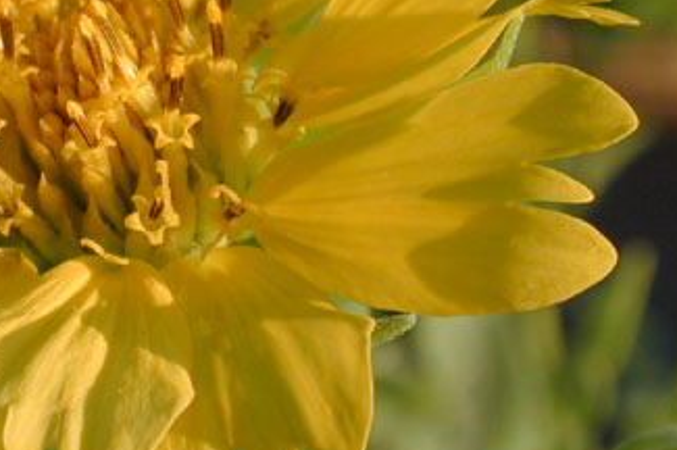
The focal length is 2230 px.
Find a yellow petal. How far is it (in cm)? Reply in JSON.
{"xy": [444, 198], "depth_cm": 8.5}
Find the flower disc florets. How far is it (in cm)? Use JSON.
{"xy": [96, 92], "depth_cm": 9.9}
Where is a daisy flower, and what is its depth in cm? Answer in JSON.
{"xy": [88, 151], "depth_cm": 9.7}
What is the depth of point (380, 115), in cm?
9.0
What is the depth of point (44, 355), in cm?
8.5
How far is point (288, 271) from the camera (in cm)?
8.8
